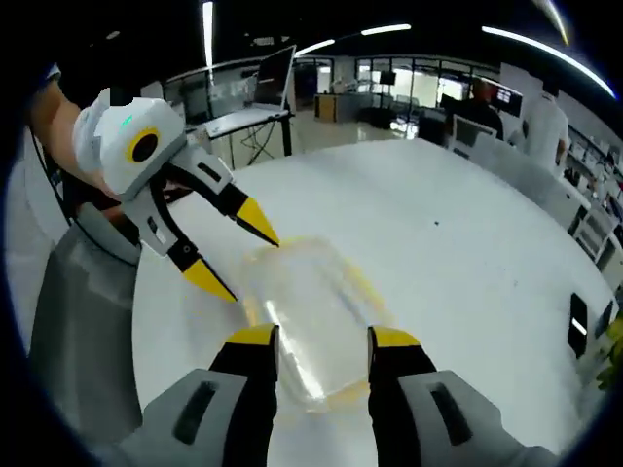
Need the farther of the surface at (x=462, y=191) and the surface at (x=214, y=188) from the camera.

the surface at (x=462, y=191)

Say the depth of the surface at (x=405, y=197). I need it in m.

0.440 m

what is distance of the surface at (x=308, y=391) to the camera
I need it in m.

0.170 m

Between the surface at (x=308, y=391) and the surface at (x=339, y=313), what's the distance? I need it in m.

0.104 m

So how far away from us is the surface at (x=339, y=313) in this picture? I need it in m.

0.242 m

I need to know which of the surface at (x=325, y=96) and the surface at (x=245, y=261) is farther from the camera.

the surface at (x=325, y=96)

